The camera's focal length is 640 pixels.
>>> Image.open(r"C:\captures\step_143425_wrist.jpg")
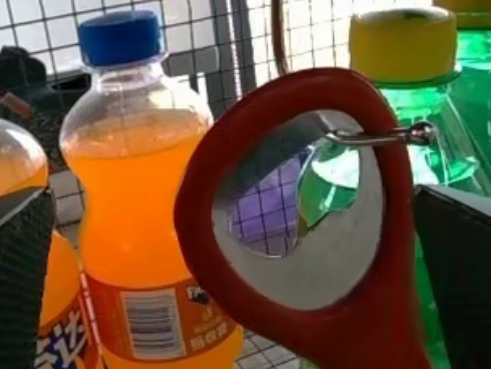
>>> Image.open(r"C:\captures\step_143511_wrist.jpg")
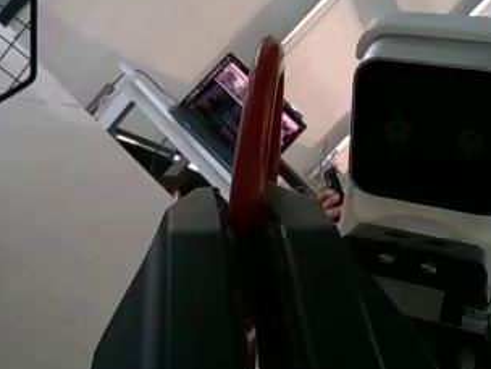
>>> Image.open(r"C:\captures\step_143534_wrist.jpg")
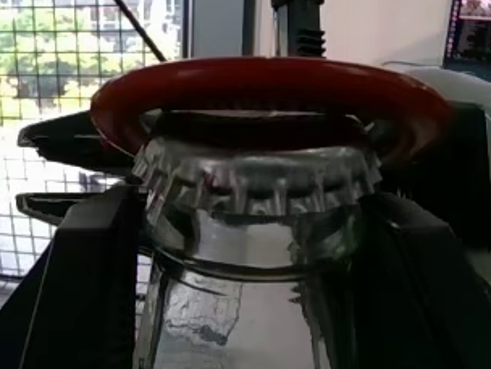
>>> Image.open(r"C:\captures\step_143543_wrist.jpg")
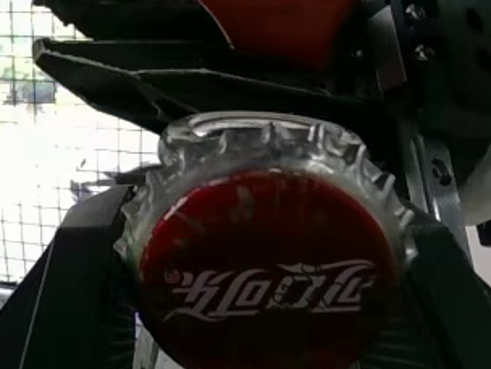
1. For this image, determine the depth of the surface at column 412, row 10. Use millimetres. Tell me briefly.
129 millimeters or so.
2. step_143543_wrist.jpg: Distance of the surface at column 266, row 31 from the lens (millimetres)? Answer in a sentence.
That's 96 millimeters.
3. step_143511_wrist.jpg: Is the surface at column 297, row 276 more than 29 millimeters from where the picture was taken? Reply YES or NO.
YES
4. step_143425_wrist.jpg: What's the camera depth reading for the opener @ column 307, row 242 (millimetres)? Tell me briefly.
Depth: 134 millimeters.
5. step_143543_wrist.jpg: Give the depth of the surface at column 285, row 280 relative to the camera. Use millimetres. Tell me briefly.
Looks like 71 millimeters.
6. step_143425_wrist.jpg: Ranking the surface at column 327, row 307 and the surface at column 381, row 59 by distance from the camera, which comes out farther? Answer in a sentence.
The surface at column 381, row 59 lies farther out.
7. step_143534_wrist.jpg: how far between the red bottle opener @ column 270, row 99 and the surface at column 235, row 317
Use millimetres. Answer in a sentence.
It's about 30 millimeters.
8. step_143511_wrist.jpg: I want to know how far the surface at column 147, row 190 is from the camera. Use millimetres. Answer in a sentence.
The surface at column 147, row 190 sits about 635 millimeters away.
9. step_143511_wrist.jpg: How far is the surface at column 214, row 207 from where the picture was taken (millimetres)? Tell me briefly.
Approximately 83 millimeters.
